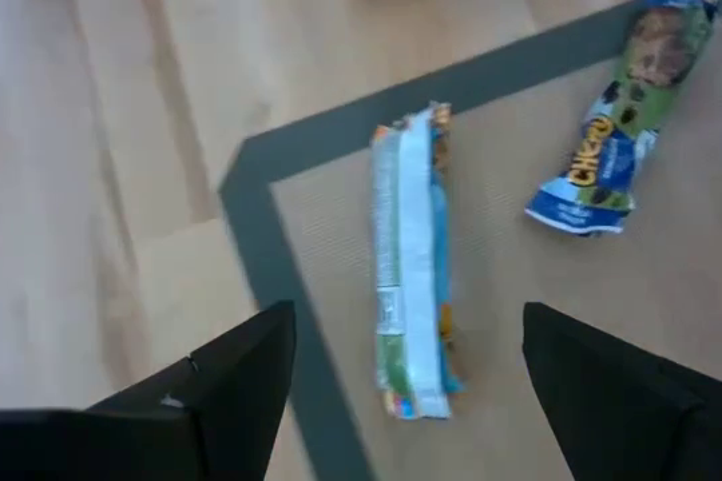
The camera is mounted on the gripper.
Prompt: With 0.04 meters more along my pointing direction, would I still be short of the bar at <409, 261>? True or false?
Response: True

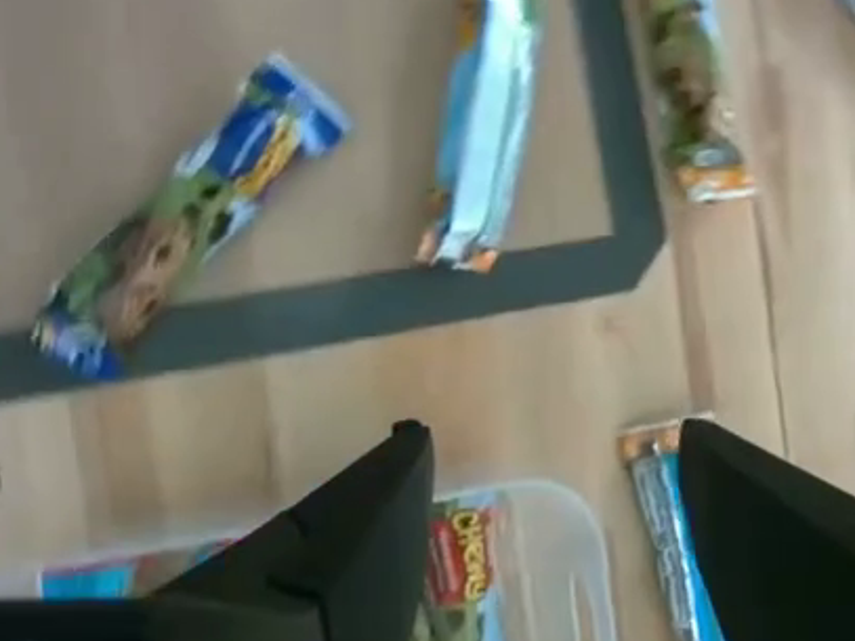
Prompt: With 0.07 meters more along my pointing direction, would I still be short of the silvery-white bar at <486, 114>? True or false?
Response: True

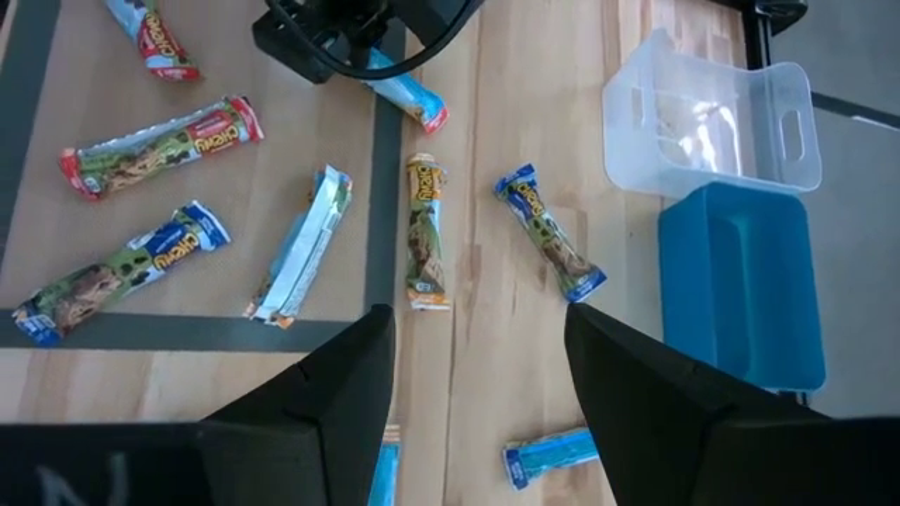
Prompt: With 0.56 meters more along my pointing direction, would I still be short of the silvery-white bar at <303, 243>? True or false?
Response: False

